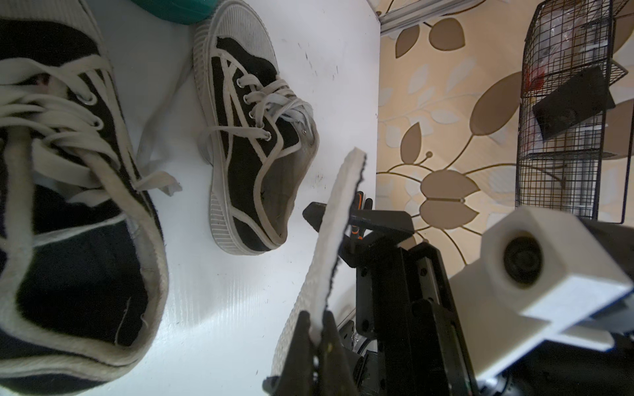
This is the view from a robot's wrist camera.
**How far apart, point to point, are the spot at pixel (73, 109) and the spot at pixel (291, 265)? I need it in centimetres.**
Roughly 28.6 centimetres.

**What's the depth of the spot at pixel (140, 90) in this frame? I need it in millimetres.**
It's 181 millimetres away.

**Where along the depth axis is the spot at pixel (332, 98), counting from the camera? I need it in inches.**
About 16.6 inches.

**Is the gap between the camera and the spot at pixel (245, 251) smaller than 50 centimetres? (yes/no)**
Yes.

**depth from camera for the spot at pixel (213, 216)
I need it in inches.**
8.9 inches.

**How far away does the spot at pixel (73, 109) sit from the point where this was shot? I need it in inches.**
About 4.6 inches.

